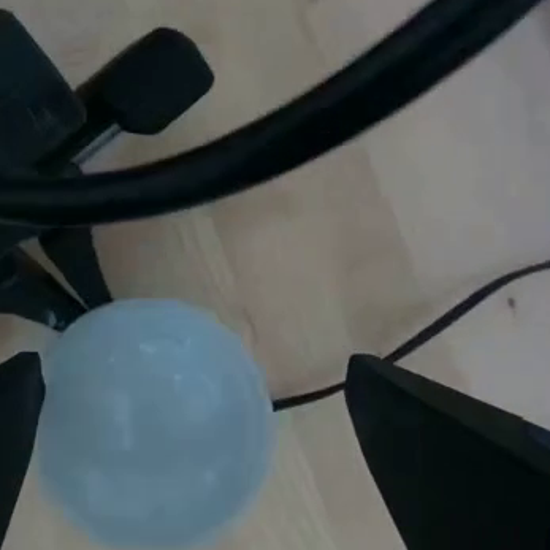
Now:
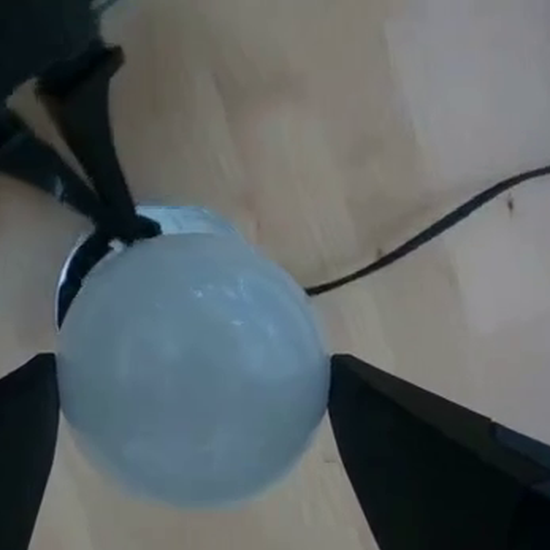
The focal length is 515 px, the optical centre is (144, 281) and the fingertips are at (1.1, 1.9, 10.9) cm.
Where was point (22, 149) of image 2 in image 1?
[19, 288]
